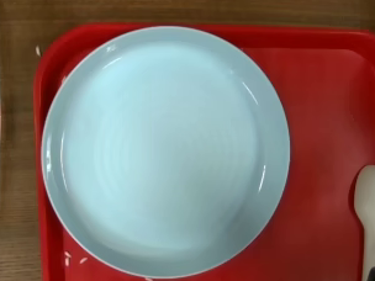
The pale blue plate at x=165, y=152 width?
18.6 centimetres.

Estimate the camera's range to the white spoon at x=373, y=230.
34.9 centimetres.

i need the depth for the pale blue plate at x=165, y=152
31.2 centimetres.

